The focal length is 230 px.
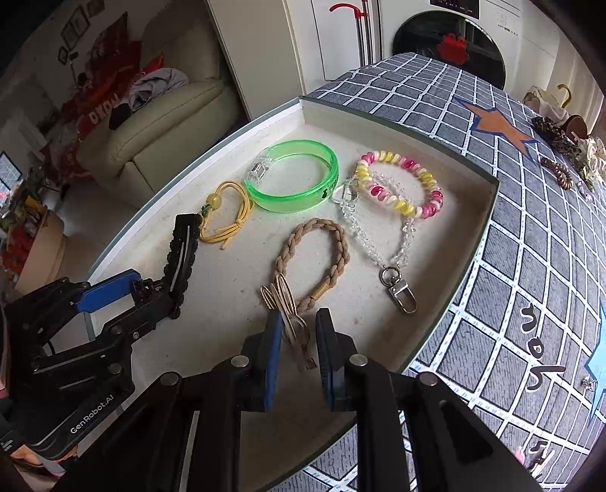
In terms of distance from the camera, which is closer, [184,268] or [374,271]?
[374,271]

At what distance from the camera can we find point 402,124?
0.683 feet

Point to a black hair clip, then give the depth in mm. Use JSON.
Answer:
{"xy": [182, 253], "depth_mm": 161}

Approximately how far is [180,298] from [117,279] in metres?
0.055

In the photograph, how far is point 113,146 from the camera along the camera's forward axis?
53.3 centimetres

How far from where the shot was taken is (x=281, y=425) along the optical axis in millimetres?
106

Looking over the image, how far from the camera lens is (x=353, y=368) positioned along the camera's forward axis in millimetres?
73

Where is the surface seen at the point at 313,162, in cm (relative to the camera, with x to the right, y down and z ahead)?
(1.4, -8.3, 18.9)

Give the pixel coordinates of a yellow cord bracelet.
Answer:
(227,216)

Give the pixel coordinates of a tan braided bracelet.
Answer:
(313, 258)

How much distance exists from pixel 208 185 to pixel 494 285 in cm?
24.9

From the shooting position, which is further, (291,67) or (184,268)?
(291,67)

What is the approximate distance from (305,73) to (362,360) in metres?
0.880

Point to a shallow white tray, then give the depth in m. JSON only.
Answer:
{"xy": [470, 211], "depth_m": 0.140}

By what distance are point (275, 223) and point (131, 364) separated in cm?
16.1

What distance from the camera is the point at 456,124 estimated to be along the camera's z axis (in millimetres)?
198

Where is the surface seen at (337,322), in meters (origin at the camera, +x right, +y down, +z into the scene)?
(0.023, 0.036, 0.127)

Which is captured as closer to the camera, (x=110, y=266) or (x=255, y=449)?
(x=255, y=449)

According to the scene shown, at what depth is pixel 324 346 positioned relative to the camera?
8.7 centimetres

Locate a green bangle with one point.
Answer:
(293, 178)

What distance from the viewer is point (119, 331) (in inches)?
3.77

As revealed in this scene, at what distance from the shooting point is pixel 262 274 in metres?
0.149
